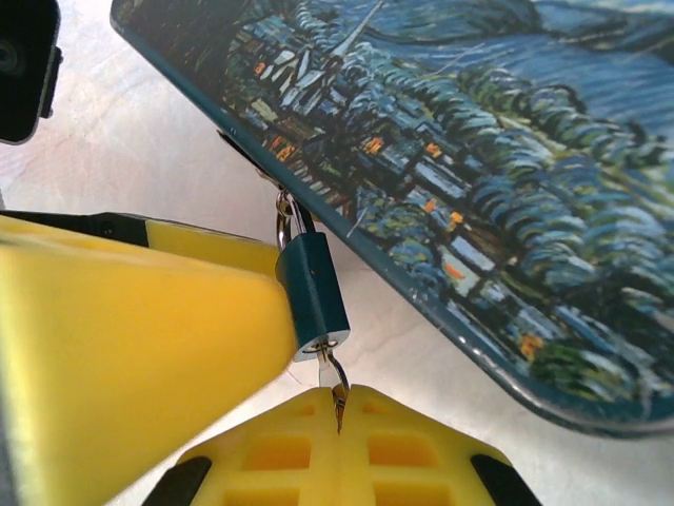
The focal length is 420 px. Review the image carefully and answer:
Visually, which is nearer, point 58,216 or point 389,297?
point 58,216

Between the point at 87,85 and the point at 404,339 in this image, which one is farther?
the point at 87,85

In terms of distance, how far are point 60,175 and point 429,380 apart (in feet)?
1.162

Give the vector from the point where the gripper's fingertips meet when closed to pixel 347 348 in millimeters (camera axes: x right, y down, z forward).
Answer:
(5, 3, 77)

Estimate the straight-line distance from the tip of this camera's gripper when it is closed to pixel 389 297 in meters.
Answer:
0.076

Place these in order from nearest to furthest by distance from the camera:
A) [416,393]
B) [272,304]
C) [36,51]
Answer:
[272,304]
[36,51]
[416,393]

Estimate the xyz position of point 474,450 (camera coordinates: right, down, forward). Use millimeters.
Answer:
(22, 31, 64)

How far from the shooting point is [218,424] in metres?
0.202

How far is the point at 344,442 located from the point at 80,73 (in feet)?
1.391

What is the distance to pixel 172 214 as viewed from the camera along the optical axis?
9.94 inches

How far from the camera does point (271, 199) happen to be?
0.208 meters

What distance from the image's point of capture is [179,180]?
0.255 metres

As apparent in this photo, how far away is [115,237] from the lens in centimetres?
12.8

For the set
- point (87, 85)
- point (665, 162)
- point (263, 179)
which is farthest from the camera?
point (87, 85)

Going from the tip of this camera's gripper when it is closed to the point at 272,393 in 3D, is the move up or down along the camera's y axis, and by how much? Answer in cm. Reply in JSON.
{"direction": "down", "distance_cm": 2.8}

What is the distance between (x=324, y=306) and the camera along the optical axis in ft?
0.292

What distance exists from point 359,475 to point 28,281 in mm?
49

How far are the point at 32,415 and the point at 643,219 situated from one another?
72mm

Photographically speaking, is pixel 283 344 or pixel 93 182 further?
pixel 93 182

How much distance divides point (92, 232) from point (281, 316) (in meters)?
0.083

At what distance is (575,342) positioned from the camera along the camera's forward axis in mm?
46

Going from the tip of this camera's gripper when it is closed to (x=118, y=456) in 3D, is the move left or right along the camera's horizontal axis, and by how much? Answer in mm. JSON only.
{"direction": "left", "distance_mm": 27}

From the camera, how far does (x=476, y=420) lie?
0.452ft

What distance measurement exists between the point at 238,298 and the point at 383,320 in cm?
10.4

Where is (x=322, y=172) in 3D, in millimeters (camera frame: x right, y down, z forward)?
(-2, -15, 75)

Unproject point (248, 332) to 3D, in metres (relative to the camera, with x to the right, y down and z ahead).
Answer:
(-0.014, 0.013, 0.067)

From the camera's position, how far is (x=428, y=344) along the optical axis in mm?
151
